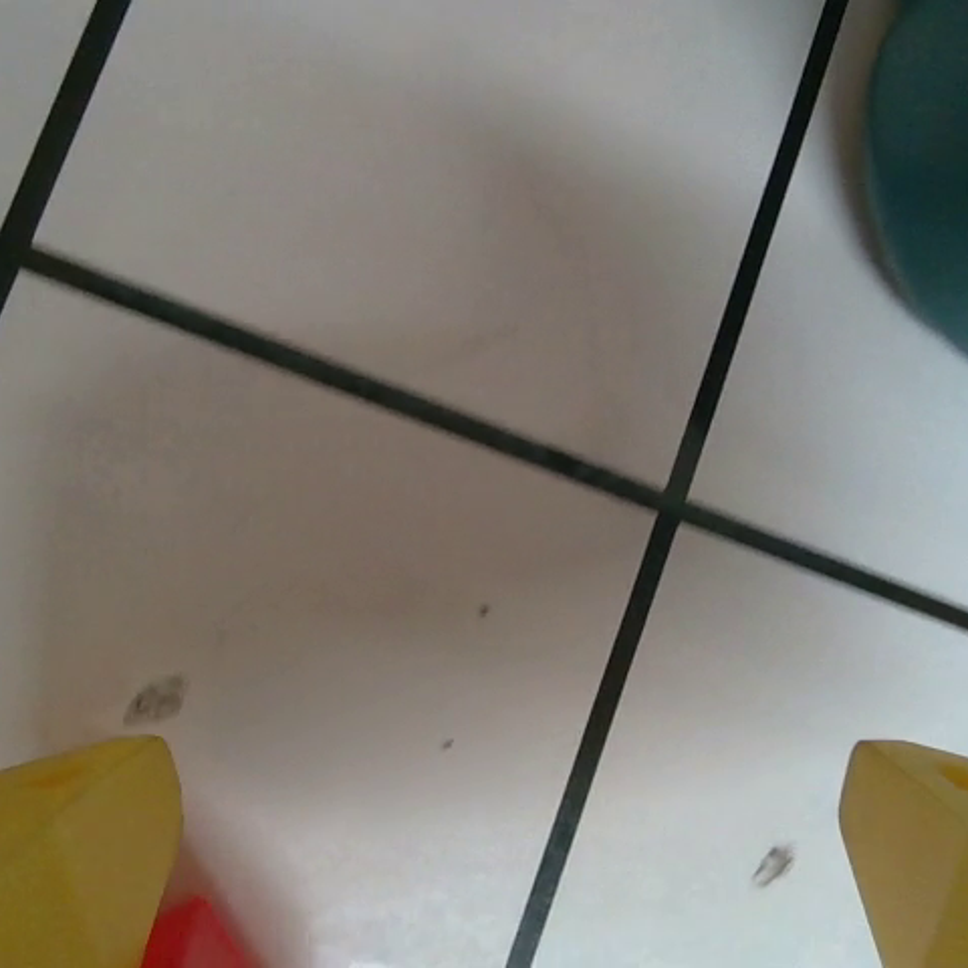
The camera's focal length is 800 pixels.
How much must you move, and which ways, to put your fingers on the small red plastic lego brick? 4.2 centimetres to the left, 2.6 centimetres down and 0.3 centimetres back to get there.
